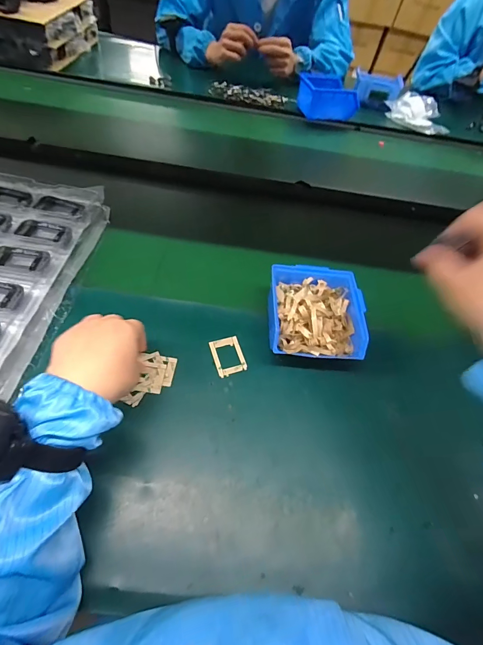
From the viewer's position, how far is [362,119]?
1026 mm

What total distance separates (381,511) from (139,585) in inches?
10.60

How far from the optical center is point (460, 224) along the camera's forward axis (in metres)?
0.288

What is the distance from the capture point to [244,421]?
0.418m

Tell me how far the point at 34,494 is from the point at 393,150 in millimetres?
1006

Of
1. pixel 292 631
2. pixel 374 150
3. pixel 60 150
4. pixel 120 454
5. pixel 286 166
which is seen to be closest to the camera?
pixel 292 631

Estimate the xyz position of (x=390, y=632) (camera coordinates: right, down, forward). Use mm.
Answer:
(110, 228, 249)

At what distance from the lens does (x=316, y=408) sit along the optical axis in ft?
1.452

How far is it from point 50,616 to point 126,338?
239 mm

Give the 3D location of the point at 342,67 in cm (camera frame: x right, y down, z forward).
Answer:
(31.2, -78.5, 104.1)

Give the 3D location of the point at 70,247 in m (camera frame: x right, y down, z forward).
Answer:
(-0.251, -0.110, 0.496)

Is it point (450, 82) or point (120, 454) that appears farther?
point (450, 82)

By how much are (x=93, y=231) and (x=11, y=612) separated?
18.90 inches

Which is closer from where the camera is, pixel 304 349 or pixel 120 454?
pixel 120 454

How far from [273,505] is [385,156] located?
2.843ft

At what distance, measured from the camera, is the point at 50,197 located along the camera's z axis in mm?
538

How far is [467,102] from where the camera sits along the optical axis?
103.1 centimetres

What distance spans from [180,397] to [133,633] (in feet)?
0.746

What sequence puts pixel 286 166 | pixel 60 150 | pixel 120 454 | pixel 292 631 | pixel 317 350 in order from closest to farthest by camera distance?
pixel 292 631, pixel 120 454, pixel 317 350, pixel 60 150, pixel 286 166

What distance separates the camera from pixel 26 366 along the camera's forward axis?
16.28 inches

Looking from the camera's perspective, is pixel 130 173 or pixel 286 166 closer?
pixel 130 173

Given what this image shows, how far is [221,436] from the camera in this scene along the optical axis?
40.3cm

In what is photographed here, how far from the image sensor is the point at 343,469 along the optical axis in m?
0.410
